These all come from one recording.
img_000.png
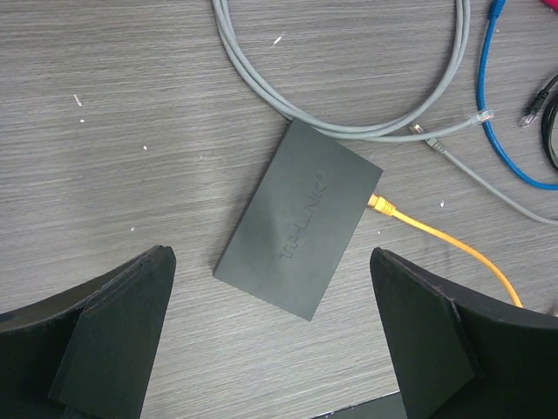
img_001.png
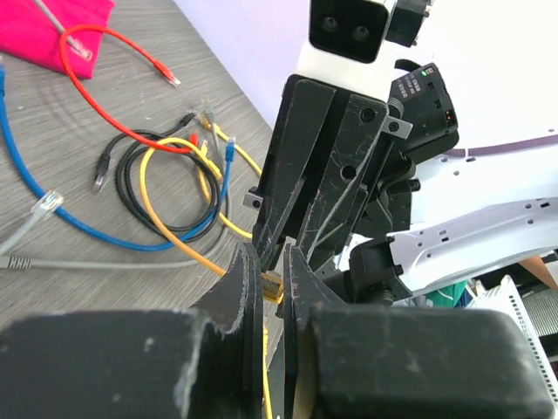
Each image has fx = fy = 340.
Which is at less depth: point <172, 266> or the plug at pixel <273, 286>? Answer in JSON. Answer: {"estimate": "plug at pixel <273, 286>"}
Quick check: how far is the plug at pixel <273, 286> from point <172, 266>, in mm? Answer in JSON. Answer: {"estimate_mm": 224}
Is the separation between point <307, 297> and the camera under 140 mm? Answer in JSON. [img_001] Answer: {"estimate": true}
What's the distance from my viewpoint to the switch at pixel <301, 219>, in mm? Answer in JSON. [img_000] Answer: {"estimate_mm": 308}
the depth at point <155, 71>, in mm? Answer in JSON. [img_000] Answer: {"estimate_mm": 302}
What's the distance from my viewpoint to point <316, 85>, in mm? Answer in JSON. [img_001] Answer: {"estimate_mm": 185}
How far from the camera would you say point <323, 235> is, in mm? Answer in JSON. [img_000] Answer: {"estimate_mm": 313}
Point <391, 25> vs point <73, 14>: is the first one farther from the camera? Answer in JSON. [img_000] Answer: {"estimate": true}
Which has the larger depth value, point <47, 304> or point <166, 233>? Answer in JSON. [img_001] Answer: {"estimate": "point <166, 233>"}
